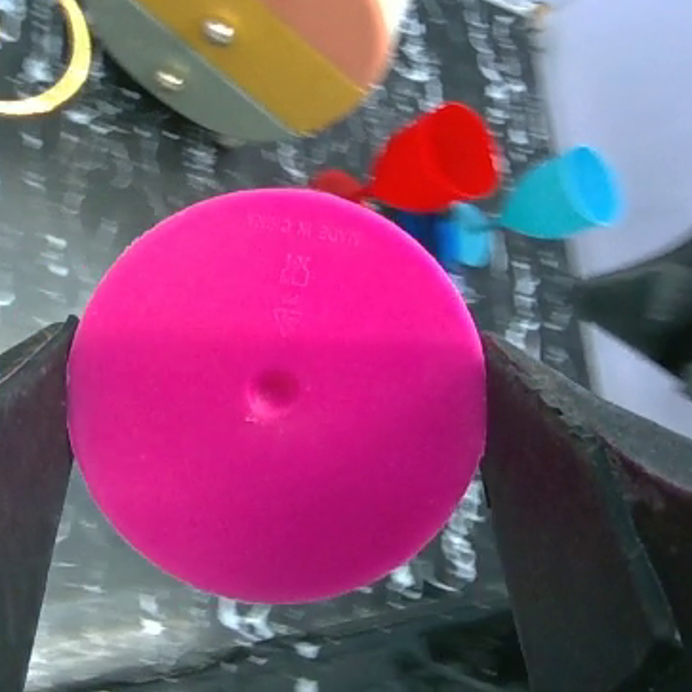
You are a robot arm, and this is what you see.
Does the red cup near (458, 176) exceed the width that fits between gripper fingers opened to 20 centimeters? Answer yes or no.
no
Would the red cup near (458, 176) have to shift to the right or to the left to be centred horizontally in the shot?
left
